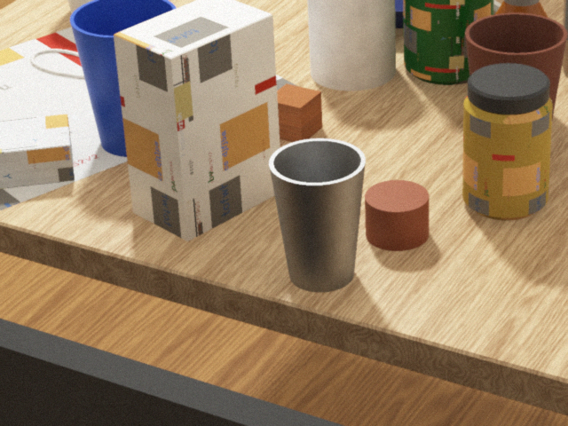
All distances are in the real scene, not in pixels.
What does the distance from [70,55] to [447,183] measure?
430 millimetres

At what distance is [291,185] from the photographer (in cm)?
108.1

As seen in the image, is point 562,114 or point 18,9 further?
point 18,9

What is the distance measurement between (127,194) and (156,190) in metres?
0.070

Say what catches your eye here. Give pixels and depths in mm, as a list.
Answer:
- box (199, 114): 1160 mm
- cup (319, 210): 1088 mm

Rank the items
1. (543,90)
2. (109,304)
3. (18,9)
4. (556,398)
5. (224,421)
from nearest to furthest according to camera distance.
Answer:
(224,421) < (556,398) < (543,90) < (18,9) < (109,304)

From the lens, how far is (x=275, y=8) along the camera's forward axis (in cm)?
157.4

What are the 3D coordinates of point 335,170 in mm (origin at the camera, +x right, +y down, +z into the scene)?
(37, -30, 1136)

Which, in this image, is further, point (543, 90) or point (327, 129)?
point (327, 129)

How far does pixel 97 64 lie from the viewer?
1.271 metres

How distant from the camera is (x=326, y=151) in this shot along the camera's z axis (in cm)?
113.2

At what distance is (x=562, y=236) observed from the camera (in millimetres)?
1181

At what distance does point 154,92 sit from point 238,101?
0.224 feet

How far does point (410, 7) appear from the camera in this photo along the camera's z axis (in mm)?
1386

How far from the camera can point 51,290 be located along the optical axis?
2.287 m

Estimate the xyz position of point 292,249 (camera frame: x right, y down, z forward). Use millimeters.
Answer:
(6, 26, 1119)

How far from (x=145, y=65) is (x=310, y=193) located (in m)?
0.165

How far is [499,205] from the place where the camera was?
3.910 feet
